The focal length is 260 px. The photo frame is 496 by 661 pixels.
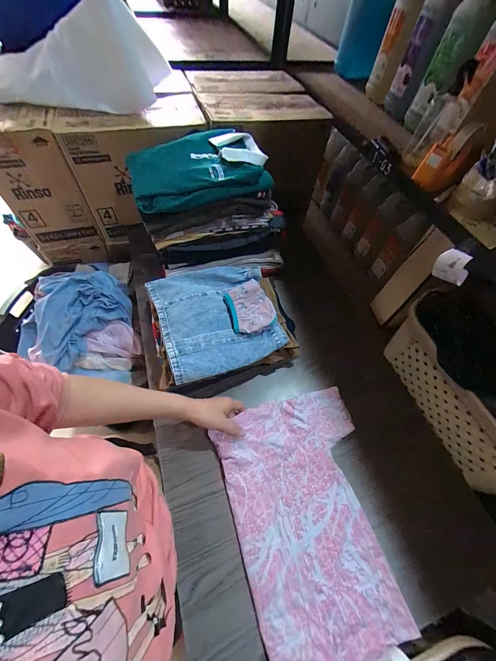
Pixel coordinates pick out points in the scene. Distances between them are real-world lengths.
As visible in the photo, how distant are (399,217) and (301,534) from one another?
1073 mm

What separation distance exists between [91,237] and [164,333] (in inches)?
24.37

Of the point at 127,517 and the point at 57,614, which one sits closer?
the point at 57,614

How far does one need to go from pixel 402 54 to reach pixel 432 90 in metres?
0.207

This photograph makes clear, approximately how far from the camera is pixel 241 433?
52.5 cm

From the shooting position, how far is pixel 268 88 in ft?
3.005

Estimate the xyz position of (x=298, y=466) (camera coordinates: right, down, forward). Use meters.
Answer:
(0.105, 0.282, 0.544)

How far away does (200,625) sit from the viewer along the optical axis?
0.410 metres

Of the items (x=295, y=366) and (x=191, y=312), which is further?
(x=295, y=366)

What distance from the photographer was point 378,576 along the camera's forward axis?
45.7 centimetres

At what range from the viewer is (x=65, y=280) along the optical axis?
2.634 ft

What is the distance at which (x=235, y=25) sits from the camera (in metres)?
1.539

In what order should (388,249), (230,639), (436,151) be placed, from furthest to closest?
(388,249)
(436,151)
(230,639)

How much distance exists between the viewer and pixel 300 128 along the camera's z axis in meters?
0.838

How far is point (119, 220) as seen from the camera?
34.72 inches

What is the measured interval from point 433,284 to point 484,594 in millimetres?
678

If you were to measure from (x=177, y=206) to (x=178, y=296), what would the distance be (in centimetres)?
22.2

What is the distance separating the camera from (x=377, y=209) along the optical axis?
3.406ft

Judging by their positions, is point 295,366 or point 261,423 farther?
point 295,366

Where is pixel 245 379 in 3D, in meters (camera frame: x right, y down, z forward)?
(-0.007, 0.120, 0.639)

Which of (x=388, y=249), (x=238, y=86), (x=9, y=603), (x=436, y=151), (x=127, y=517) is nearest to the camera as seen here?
(x=9, y=603)

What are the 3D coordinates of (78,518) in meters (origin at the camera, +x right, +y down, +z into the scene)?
(-0.134, 0.148, 0.207)

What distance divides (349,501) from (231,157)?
0.785 metres
